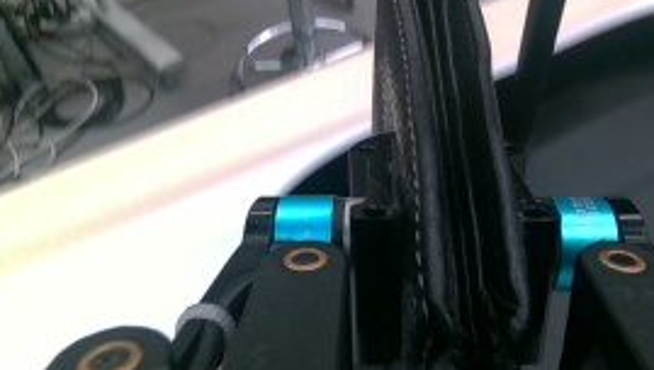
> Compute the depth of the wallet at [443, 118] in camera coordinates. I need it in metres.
About 0.087m from the camera.
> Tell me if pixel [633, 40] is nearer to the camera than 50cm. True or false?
True.
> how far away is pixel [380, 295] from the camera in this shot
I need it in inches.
That's 3.4in.
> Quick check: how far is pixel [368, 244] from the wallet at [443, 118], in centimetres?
Somewhere around 2.4cm.
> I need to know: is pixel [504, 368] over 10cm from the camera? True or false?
False.
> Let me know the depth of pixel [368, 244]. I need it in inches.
Looks like 3.4in.
